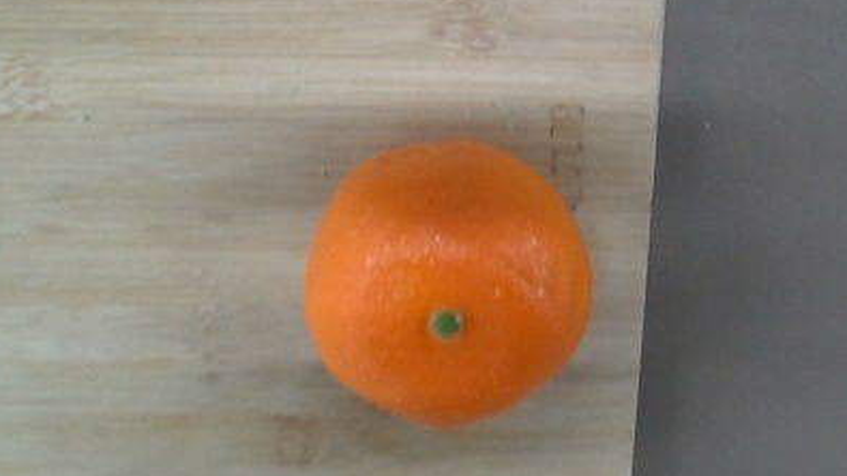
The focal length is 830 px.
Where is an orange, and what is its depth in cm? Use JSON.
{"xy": [447, 299], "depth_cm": 19.2}
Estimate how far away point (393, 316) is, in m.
0.194
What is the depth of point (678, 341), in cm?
27.5
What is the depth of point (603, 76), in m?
0.238
